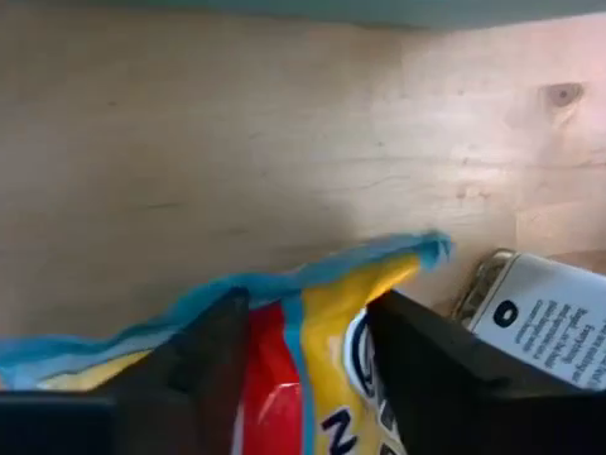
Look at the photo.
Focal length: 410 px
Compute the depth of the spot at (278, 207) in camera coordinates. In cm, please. about 12.1 centimeters
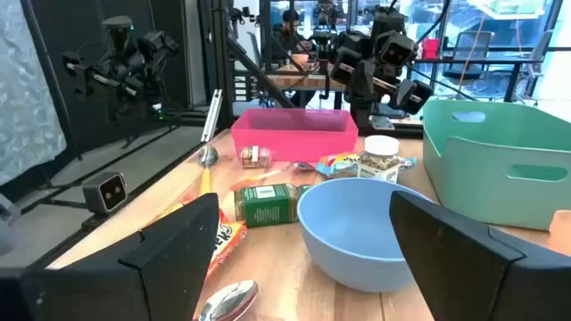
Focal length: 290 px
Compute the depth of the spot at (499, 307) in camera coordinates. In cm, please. about 6.2 centimeters
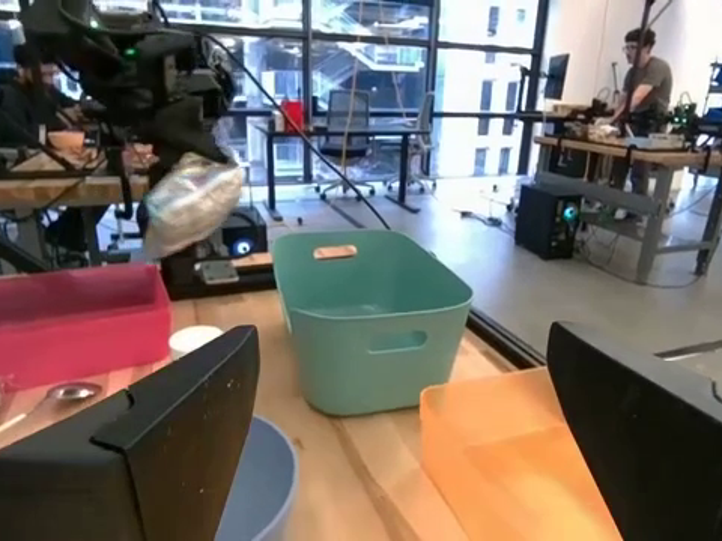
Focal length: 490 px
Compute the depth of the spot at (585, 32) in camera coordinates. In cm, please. about 418.7 centimeters
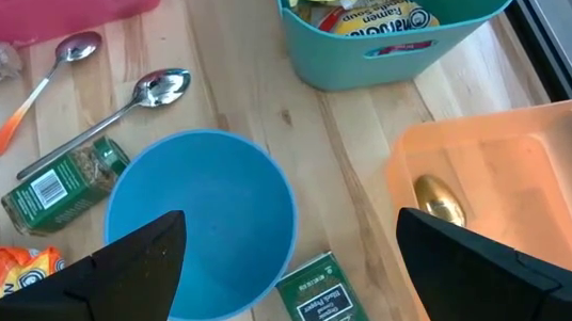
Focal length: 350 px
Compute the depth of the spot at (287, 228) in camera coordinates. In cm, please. about 27.5 centimeters
